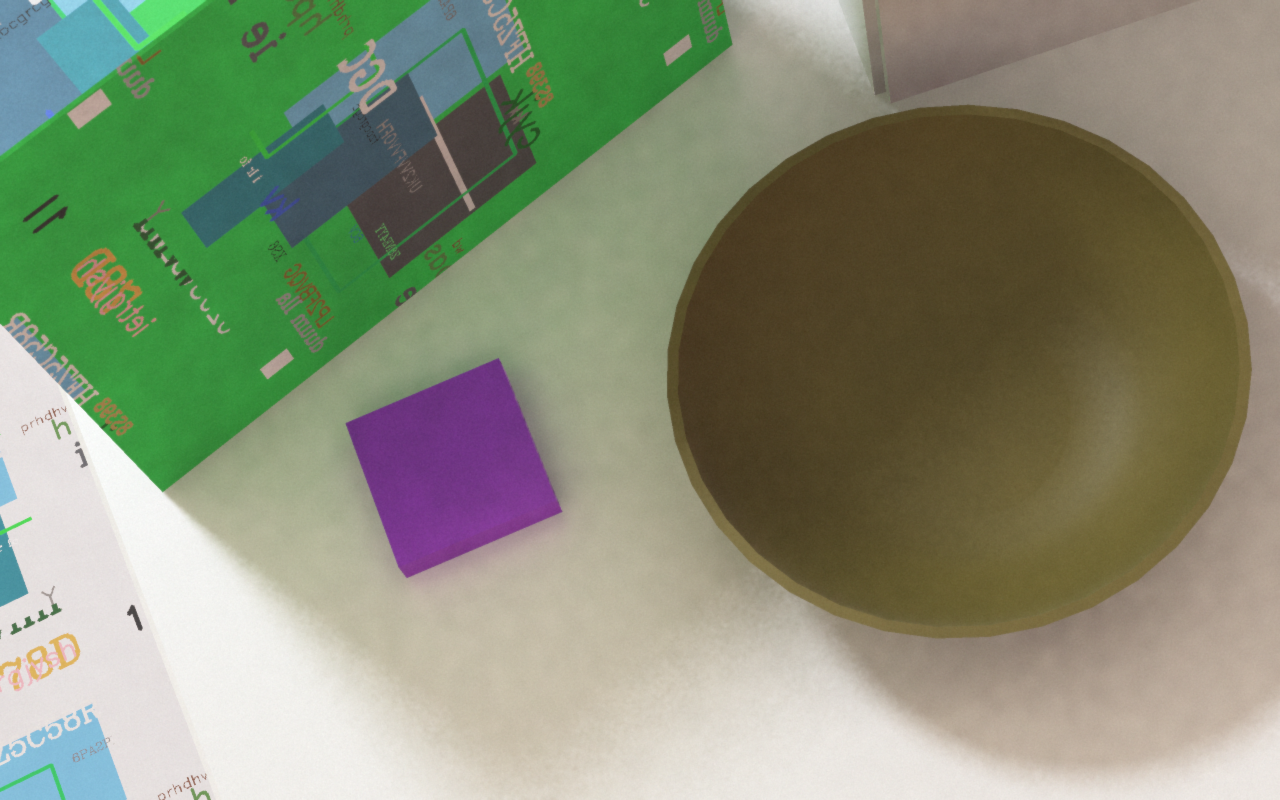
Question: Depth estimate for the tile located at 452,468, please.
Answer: 680 mm

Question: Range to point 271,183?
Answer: 624 mm

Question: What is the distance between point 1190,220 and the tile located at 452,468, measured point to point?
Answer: 212 mm

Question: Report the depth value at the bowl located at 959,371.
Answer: 673 mm

